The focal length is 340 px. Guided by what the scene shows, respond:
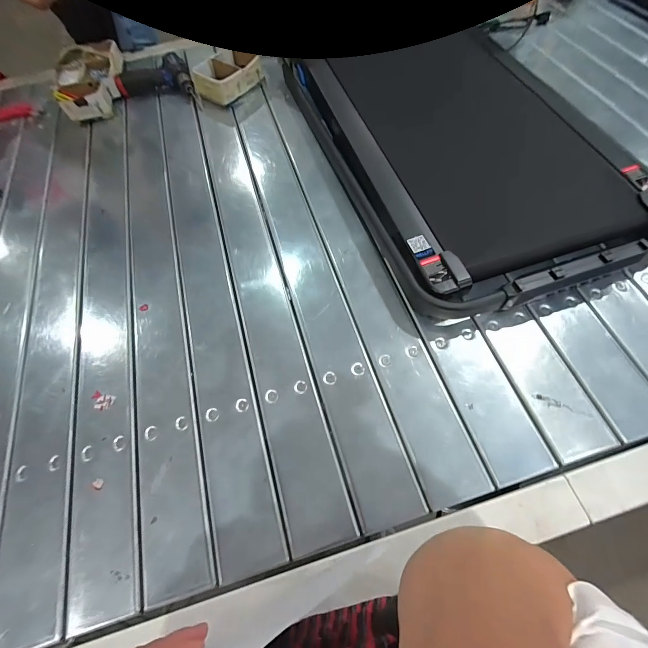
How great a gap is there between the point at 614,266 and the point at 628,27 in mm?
1154

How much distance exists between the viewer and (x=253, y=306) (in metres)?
0.657

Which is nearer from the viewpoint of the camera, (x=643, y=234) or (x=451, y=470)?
(x=451, y=470)

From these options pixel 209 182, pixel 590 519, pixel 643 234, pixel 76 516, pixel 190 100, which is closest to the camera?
pixel 590 519

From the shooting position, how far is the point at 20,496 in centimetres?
52.8

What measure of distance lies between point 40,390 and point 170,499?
13.07 inches

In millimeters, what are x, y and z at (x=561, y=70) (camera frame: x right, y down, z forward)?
(666, -712, 954)

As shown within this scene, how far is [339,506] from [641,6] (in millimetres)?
1766

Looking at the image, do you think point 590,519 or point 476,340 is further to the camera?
point 476,340

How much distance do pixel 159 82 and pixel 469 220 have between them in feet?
3.491

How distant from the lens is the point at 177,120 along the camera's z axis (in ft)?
3.242

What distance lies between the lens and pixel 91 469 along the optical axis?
531 millimetres

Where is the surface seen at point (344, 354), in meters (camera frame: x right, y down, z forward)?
(0.035, 0.054, 0.590)

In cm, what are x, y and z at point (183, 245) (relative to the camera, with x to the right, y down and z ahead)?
(-30.8, -17.0, 74.2)

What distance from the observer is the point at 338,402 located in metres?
0.551

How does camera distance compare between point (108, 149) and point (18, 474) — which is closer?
point (18, 474)

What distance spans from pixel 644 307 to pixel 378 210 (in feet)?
1.648

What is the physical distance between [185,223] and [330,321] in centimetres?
42.7

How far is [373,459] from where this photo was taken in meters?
0.510

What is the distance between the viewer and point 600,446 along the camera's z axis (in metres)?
0.500

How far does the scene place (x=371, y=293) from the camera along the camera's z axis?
64.3 centimetres

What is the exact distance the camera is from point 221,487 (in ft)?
1.656

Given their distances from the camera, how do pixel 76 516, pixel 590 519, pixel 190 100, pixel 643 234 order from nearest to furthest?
pixel 590 519, pixel 76 516, pixel 643 234, pixel 190 100
